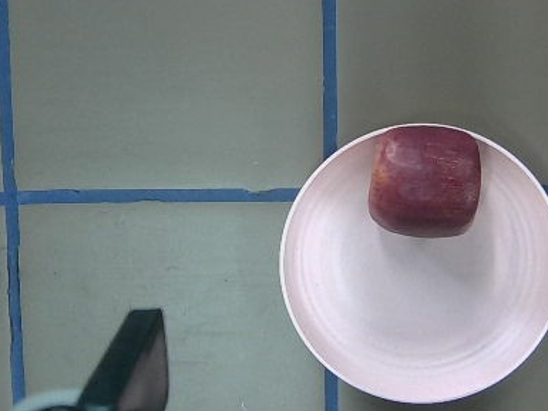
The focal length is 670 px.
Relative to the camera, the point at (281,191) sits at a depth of 485mm.
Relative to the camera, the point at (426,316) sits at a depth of 482mm.
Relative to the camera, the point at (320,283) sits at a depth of 482mm.
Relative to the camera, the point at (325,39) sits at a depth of 467mm.
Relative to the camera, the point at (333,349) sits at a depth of 479mm.
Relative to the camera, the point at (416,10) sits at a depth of 458mm.
